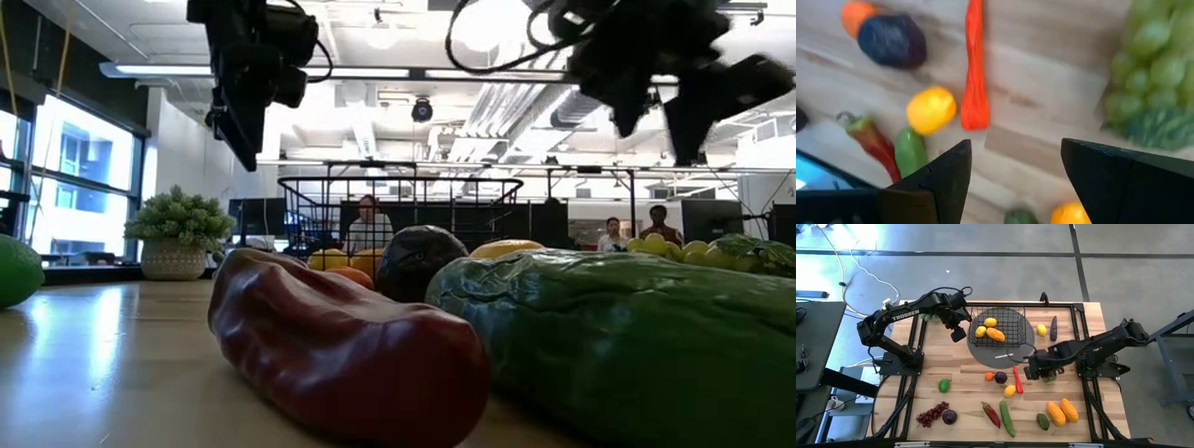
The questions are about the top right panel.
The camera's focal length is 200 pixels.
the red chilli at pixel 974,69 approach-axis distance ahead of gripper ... 11.0 cm
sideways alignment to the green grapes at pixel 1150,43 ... 8.2 cm to the right
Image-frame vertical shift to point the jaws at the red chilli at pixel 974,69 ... up
